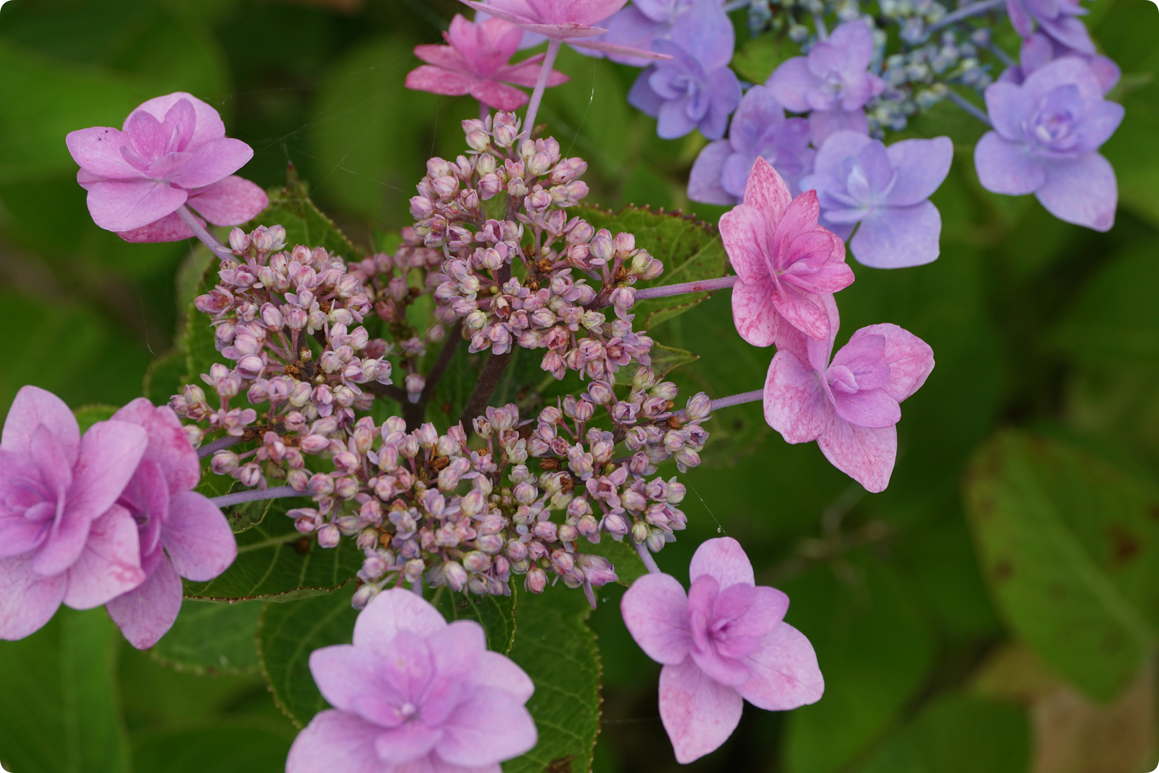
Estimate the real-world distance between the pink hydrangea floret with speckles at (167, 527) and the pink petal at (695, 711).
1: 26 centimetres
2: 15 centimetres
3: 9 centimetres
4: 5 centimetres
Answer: 3
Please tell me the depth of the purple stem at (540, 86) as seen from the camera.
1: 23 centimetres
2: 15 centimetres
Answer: 1
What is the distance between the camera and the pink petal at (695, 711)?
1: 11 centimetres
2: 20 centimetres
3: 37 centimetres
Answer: 2
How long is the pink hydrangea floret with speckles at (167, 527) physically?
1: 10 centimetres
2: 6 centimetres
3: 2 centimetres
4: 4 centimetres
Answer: 4
